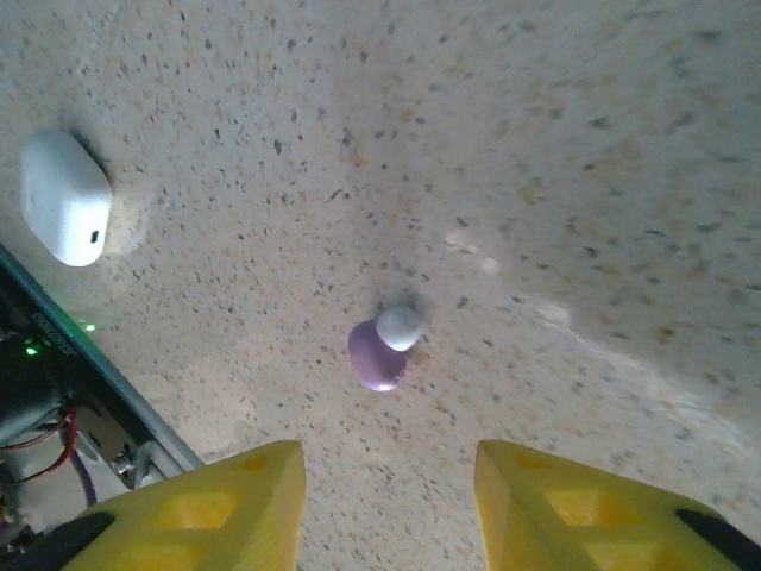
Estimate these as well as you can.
Along the approach direction, how far is the purple earbud at 381,351 past the fingertips (cm)? No need to be exact. Answer: 4 centimetres
